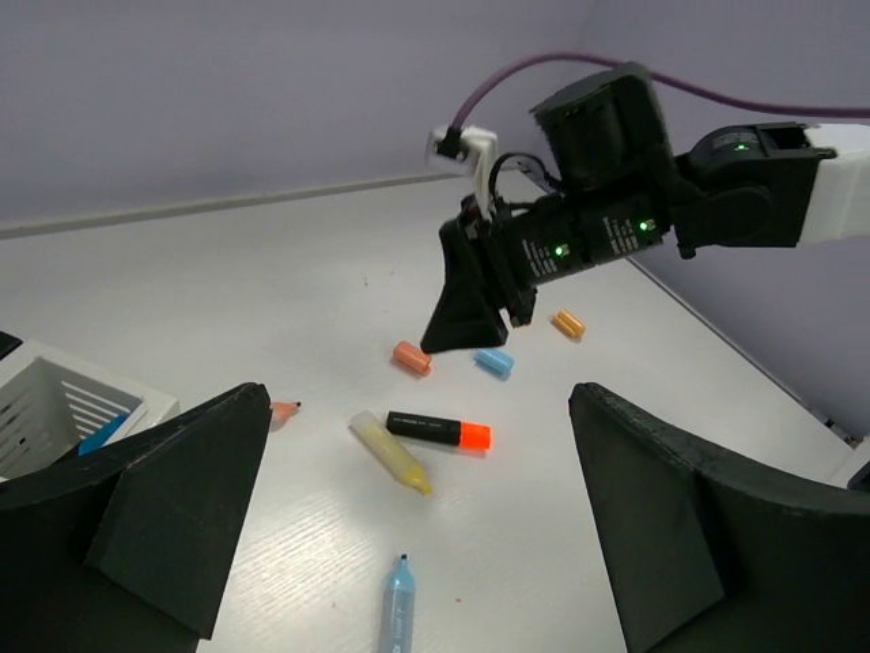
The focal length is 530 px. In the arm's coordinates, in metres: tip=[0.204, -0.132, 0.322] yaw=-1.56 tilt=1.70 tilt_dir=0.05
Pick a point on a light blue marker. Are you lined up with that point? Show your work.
Light blue marker: at (396, 604)
Going straight down, the gripper lands: below the picture
Gap right in the picture ≈ 0.052 m
Gap up in the picture ≈ 0.055 m
Picture right, in the arm's axes = (cos(yaw), sin(yaw)) = (cos(-1.56), sin(-1.56)) = (0.011, -1.000)
Picture up, in the arm's axes = (-sin(yaw), cos(yaw)) = (1.000, 0.011)
Move = gap right * picture right + gap up * picture up = 0.052 * (0.011, -1.000) + 0.055 * (1.000, 0.011) = (0.056, -0.051) m
New position = tip + move = (0.204, -0.132) + (0.056, -0.051) = (0.260, -0.183) m
Distance to move = sqrt(0.056^2 + (-0.051)^2) = 0.076 m
Lined up (within 0.02 m)? 0.076 >= 0.02, so no
